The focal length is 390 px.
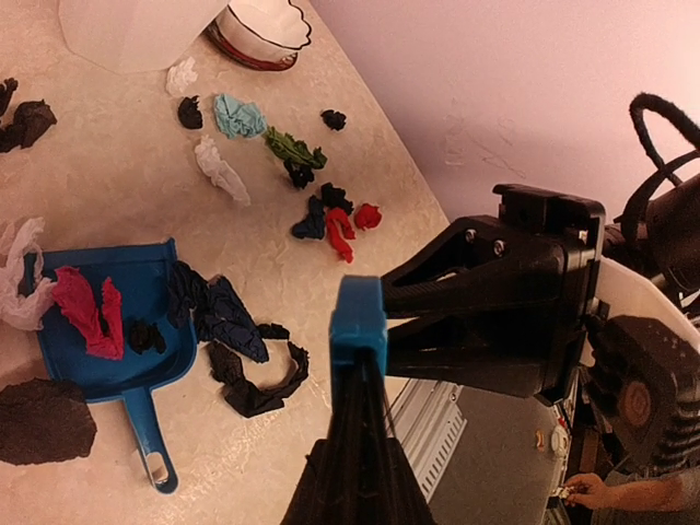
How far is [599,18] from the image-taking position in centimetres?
44.6

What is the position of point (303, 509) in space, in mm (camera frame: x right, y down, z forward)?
(-9, 46, 62)

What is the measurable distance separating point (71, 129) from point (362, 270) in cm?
35.1

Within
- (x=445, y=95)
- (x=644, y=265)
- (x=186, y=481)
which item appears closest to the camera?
(x=644, y=265)

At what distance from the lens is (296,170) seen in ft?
1.39

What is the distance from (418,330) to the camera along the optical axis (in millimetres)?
156

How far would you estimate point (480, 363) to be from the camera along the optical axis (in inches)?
5.65

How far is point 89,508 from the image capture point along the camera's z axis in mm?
182

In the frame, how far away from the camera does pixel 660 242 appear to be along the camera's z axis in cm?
16.6

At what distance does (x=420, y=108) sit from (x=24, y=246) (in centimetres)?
66.6

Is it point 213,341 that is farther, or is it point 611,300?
point 213,341

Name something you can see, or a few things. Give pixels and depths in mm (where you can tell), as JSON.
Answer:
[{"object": "blue dustpan", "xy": [107, 378], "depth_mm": 225}, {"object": "white scalloped bowl", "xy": [260, 27]}]

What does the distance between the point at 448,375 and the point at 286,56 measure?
454 millimetres

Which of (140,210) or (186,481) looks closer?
(186,481)

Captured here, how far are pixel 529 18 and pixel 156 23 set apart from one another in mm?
566

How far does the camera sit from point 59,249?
9.02 inches

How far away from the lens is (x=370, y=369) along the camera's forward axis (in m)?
0.09

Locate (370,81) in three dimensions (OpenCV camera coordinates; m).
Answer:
(0.038, -0.359, 0.707)
